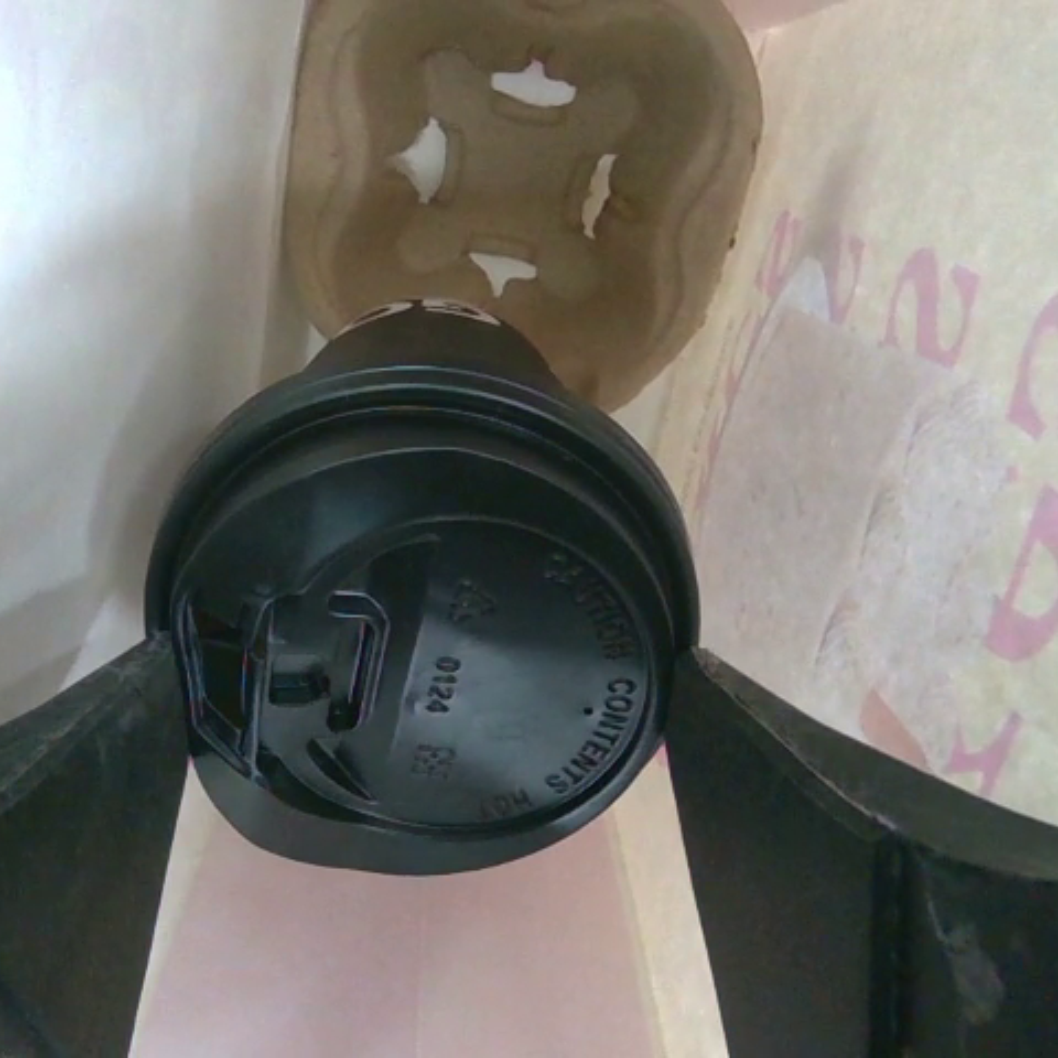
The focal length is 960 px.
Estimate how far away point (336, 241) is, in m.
0.22
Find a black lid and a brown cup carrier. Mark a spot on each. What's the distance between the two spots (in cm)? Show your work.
Black lid: pixel (422, 605), depth ≈ 13.4 cm
Brown cup carrier: pixel (585, 100), depth ≈ 20.9 cm
Offset in the image plane ≈ 11.1 cm
Depth offset = 20.9 − 13.4 = 7.5 cm
Straight-line distance = √(offset in the image plane² + depth offset²) = √(11.1² + 7.5²) = 13.4 cm
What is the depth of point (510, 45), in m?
0.20
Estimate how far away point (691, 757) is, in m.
0.13
